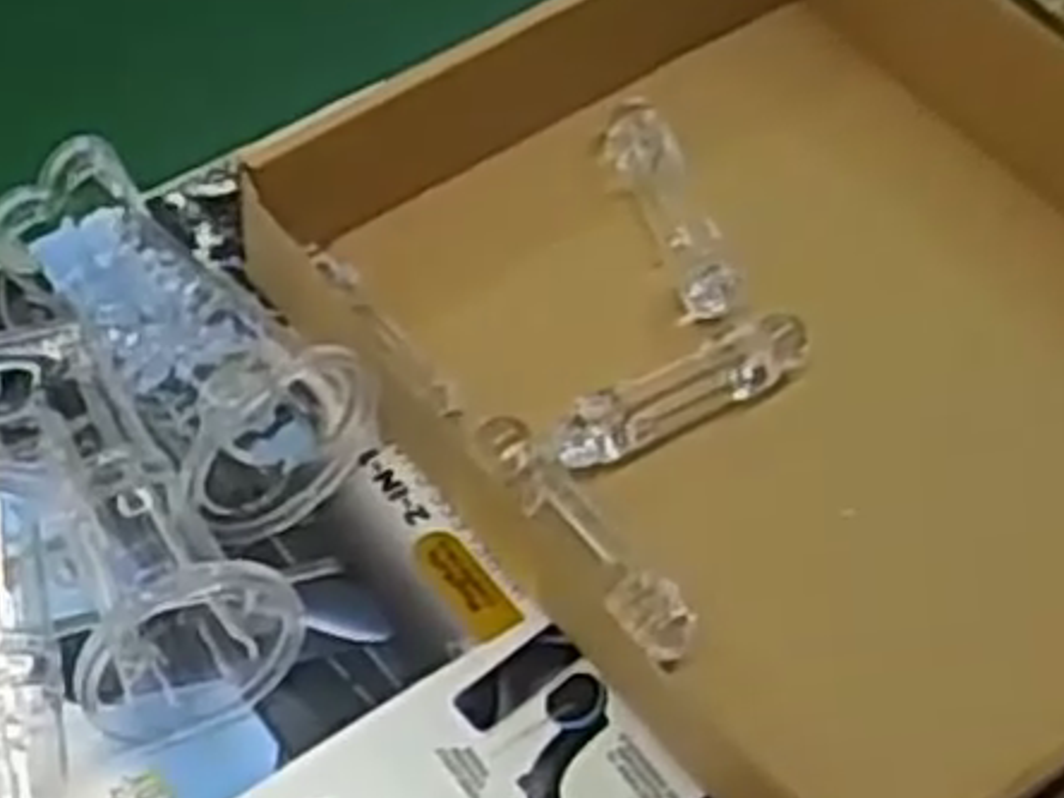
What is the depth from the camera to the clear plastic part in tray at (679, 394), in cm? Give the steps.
Opposite edges: (553, 453), (806, 331)
True size across the line of sight ≈ 9.3 cm
Size in pixels = sqrt((806 - 553)^2 + (453 - 331)^2) = 281 px
Focal length ≈ 1670 px
Distance from the camera = focal length * true size / size in pixels = 1670 * 9.3 / 281 = 55.3 cm
